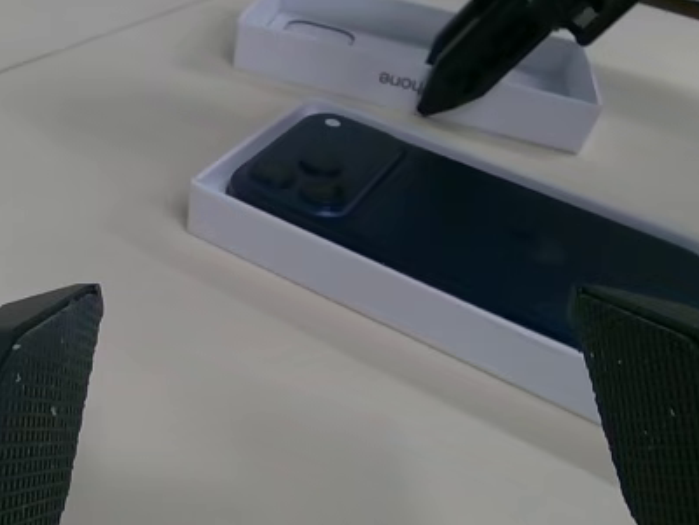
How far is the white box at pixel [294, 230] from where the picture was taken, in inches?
around 8.2in
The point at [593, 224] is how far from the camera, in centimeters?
around 24.9cm
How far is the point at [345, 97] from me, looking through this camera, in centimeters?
around 33.9cm
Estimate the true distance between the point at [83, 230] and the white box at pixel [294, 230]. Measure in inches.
around 2.8in
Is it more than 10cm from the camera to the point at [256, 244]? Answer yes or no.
yes
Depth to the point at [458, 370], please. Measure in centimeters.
around 20.5cm
